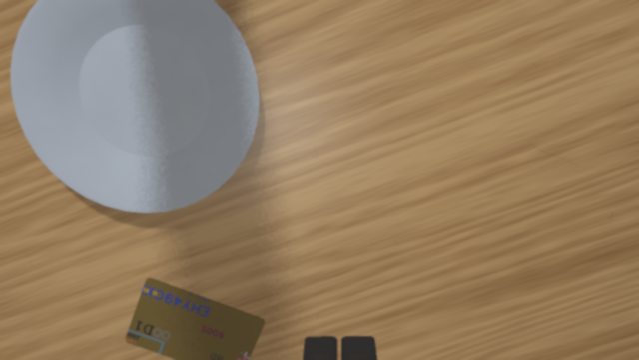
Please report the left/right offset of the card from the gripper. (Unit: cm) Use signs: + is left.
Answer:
10.0
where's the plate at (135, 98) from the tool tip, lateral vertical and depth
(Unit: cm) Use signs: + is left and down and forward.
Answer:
(12.2, -4.1, 18.5)
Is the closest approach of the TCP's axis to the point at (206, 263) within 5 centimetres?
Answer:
Nope
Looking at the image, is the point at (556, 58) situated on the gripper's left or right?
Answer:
right
